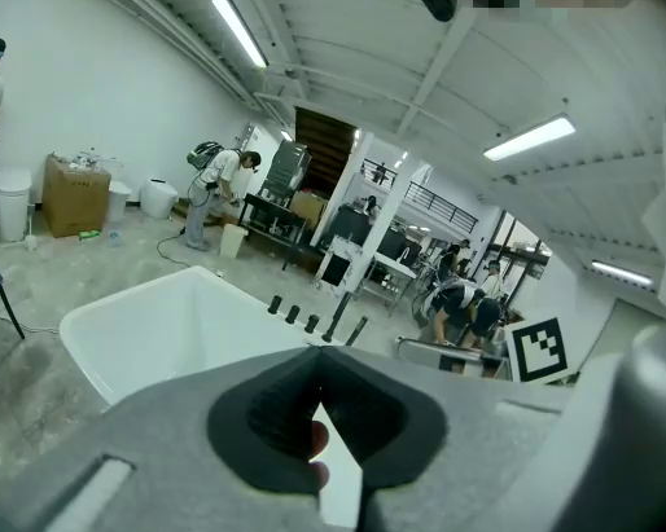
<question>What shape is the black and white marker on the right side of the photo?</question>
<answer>Square</answer>
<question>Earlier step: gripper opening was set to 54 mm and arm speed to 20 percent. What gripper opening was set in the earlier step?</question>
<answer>54 mm</answer>
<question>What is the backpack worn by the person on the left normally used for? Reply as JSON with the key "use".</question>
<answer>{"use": "carrying things on the back"}</answer>
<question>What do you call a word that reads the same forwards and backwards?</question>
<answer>A word that reads the same both ways is called a palindrome.</answer>
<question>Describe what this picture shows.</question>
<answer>A tilted wide-angle view over a gripper shows a large workshop-like room with a white tub, a cardboard box, tables and several people at work.</answer>
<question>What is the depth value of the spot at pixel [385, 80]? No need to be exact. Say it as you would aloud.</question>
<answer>one hundred seventy-seven centimetres</answer>
